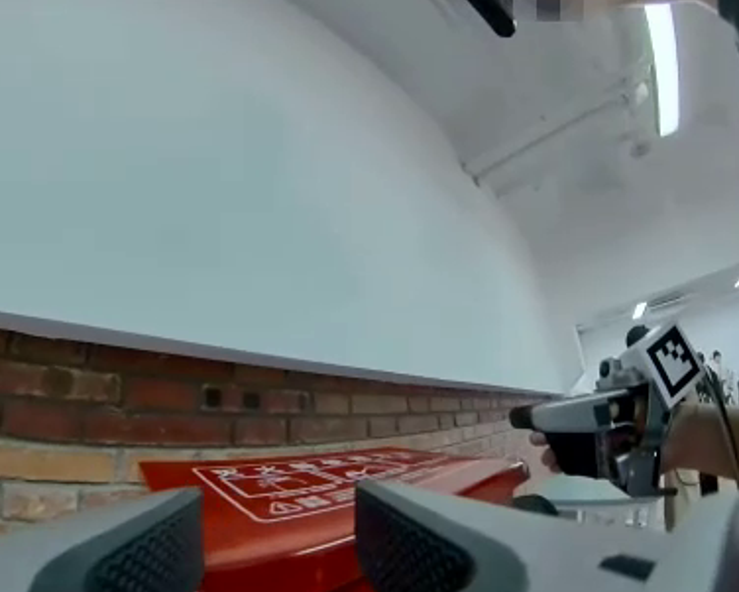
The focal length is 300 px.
Q1. Find the depth of the spot at x=486, y=482. (in cm)
A1. 22.5 cm

Q2. Find the depth of the spot at x=502, y=238. (in cm)
A2. 211.5 cm

Q3. Find the depth of the spot at x=427, y=105. (in cm)
A3. 187.0 cm

